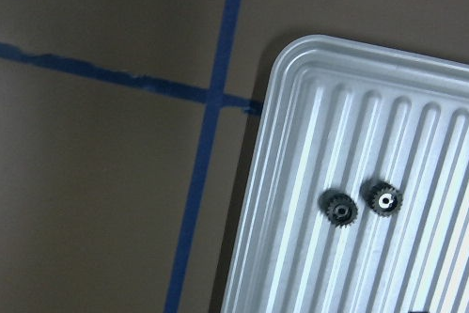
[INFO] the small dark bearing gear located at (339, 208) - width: 20 millimetres.
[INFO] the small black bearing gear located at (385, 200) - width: 23 millimetres.
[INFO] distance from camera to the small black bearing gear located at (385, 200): 296 millimetres.
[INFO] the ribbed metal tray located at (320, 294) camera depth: 312 millimetres.
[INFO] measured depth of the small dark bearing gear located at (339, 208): 291 millimetres.
